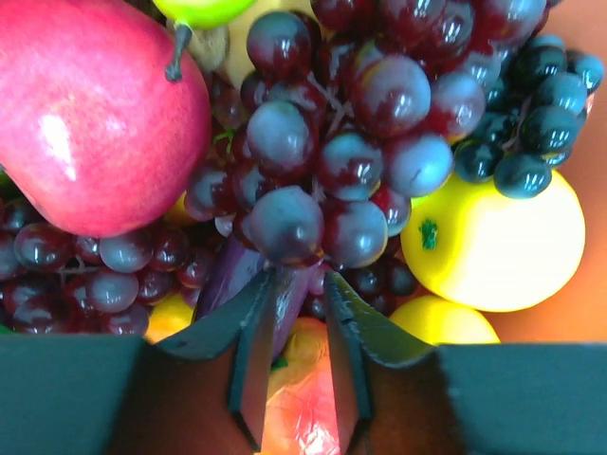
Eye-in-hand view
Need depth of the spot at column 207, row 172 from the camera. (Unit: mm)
132 mm
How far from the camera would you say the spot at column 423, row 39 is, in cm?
10.8 cm
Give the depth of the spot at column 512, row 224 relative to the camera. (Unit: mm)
151 mm
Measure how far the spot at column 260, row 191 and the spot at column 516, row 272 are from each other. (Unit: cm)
11.8 cm
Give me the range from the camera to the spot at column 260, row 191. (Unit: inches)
4.4 in
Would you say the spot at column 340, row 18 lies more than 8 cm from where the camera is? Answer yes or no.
yes
